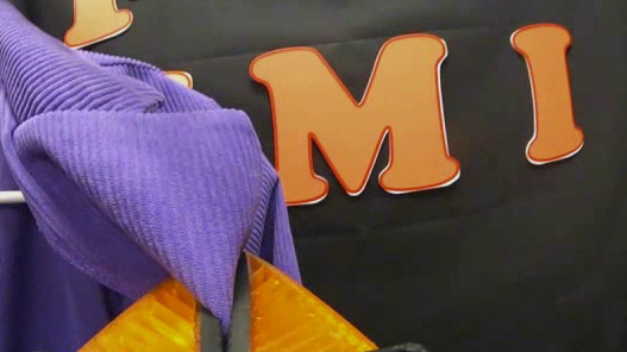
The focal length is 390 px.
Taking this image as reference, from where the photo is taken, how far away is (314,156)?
0.693 meters

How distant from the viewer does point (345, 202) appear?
70.6 cm

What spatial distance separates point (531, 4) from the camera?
0.703 meters

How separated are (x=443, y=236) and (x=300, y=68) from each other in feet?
1.523

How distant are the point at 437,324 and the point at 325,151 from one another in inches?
19.55

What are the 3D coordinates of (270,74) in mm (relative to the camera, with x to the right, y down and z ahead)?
(-78, -215, 685)

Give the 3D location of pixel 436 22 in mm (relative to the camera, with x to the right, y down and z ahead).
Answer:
(270, -335, 698)

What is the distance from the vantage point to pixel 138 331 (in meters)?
0.093

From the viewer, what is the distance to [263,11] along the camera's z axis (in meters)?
0.693

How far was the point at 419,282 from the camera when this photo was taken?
72.6 cm

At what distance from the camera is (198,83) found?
0.685 m

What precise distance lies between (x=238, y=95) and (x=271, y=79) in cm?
7.3

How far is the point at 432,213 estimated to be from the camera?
0.713 m

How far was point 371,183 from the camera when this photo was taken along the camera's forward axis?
2.312ft

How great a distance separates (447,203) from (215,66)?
0.547m

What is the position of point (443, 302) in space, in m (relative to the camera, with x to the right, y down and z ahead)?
(0.283, 0.310, 0.732)

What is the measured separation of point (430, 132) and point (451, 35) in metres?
0.232

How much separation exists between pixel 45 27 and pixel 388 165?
0.872 m
